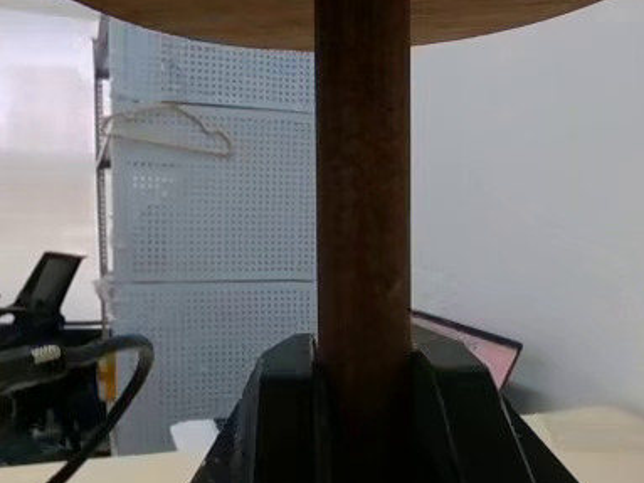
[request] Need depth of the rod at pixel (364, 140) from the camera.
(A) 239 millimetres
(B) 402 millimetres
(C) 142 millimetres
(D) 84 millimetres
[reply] (D) 84 millimetres
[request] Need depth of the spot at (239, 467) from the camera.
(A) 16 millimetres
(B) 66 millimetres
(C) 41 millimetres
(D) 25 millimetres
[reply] (B) 66 millimetres
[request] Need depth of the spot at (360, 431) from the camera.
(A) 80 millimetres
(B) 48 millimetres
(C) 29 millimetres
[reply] (A) 80 millimetres
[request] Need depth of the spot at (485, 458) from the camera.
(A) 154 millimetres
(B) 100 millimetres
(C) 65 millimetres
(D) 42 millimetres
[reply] (C) 65 millimetres
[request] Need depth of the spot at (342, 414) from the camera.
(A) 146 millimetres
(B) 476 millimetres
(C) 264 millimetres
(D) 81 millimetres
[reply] (D) 81 millimetres
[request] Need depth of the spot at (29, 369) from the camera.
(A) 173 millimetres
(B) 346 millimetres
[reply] (A) 173 millimetres
